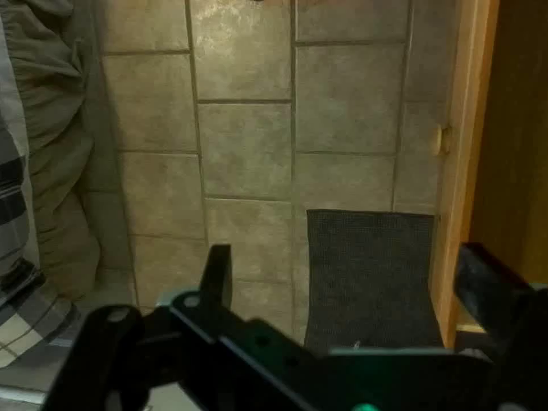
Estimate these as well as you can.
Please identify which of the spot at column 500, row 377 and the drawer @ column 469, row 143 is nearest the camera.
the spot at column 500, row 377

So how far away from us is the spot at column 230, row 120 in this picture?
137 cm

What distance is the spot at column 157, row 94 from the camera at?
139 cm

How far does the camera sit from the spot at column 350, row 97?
125 cm

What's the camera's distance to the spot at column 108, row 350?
9 cm

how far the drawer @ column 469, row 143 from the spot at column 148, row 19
116 cm

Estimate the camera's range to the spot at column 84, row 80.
142 cm

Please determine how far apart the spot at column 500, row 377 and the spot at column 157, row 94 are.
144 cm

